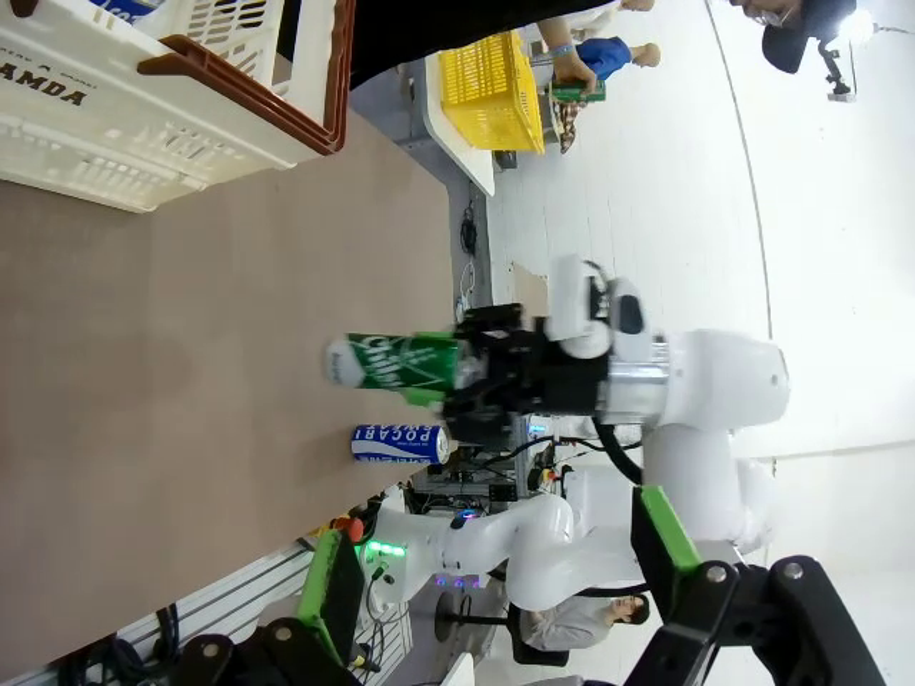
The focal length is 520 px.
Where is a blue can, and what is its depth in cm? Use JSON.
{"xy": [421, 443], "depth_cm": 67.5}
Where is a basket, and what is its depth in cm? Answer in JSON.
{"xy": [491, 106], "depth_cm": 111.1}
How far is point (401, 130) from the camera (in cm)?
292.7
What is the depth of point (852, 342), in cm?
347.4
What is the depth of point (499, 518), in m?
0.964
